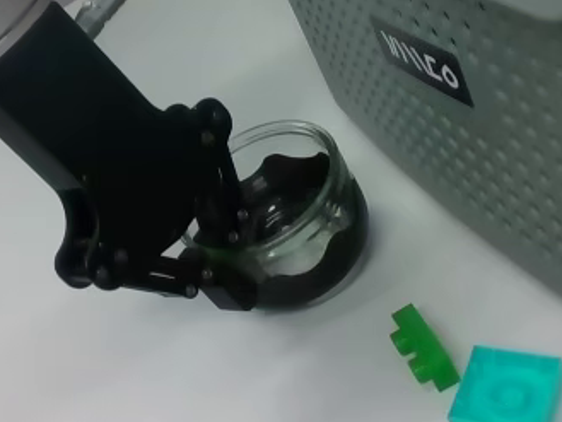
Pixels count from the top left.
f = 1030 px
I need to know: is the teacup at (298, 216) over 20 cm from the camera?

yes

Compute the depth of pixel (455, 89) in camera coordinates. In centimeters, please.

~34.7 cm

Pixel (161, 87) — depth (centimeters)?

~60.7 cm

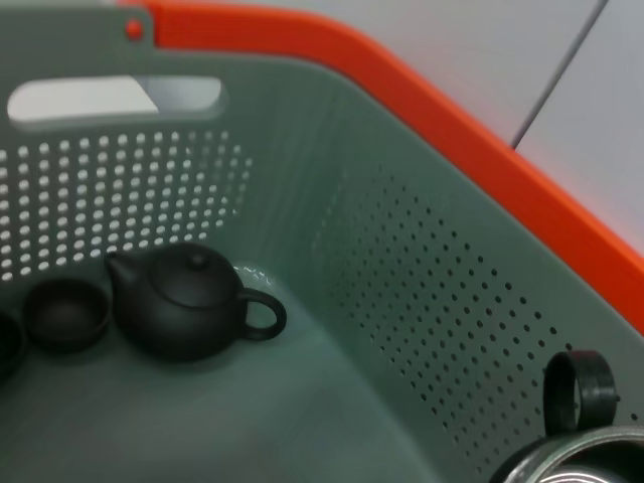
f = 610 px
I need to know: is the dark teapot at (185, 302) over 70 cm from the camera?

no

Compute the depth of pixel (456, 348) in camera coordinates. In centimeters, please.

~35.3 cm

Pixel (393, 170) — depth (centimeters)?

~35.1 cm

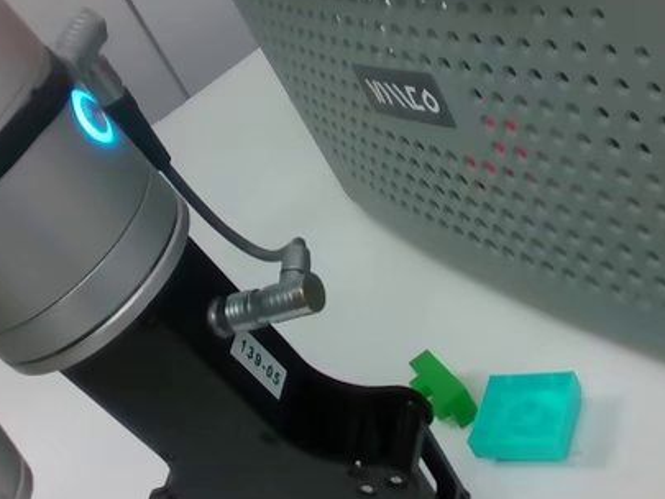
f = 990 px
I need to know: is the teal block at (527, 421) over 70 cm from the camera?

no

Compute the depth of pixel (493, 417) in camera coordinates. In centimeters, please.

~34.8 cm

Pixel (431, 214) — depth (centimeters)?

~40.9 cm

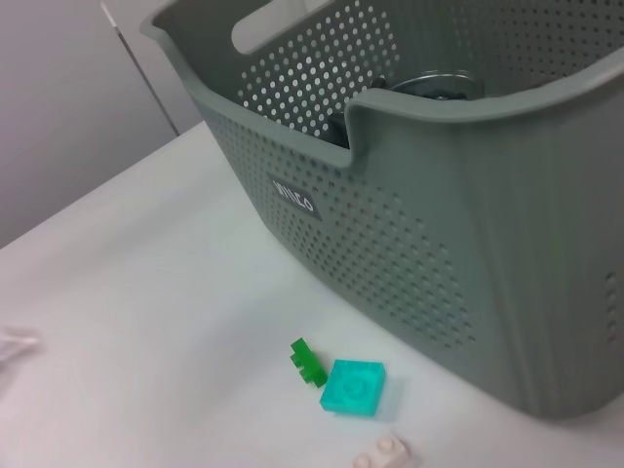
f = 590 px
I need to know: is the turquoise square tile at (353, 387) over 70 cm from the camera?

no

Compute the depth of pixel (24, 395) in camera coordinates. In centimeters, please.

~47.4 cm

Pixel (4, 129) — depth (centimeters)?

~75.2 cm

